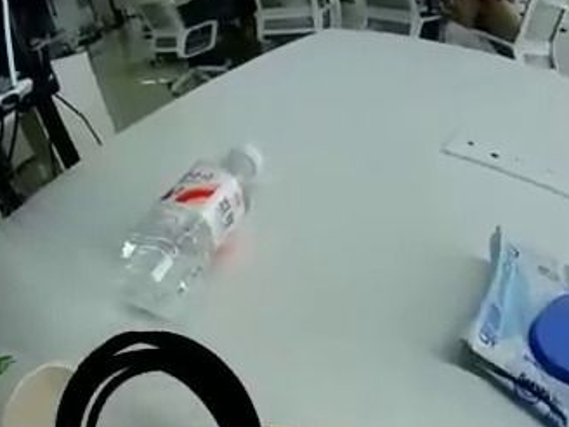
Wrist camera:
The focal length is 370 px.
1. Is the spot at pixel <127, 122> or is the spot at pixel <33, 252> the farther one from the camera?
The spot at pixel <127, 122>
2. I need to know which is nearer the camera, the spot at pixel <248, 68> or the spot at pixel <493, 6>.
The spot at pixel <248, 68>
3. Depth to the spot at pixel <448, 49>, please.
Around 77 cm
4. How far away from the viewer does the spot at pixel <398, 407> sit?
Around 18 cm
